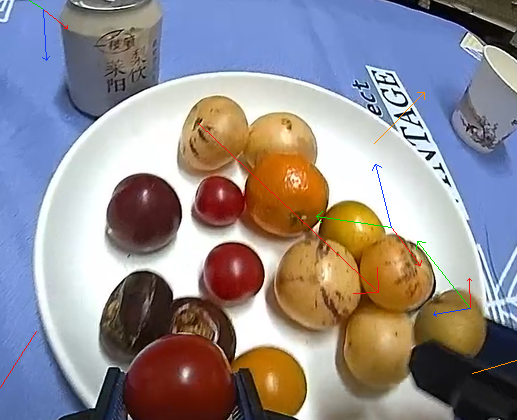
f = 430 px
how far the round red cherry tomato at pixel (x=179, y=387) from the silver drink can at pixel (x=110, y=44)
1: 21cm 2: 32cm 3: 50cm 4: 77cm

1: 21cm

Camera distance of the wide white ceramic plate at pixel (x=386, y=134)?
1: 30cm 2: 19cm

1: 30cm

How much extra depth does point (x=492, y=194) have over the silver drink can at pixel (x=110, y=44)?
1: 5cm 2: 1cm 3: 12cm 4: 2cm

3: 12cm

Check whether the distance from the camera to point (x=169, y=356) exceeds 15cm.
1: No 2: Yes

1: No

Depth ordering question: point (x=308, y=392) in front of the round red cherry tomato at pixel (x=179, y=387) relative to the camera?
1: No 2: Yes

1: No

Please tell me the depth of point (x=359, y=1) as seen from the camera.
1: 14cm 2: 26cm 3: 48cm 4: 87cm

3: 48cm

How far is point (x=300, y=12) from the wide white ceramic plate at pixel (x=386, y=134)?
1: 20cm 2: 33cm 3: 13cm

1: 20cm

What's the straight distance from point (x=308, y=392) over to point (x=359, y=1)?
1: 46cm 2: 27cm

1: 46cm

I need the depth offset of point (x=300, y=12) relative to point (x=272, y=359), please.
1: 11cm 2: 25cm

2: 25cm

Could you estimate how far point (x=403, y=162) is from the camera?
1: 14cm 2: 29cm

2: 29cm

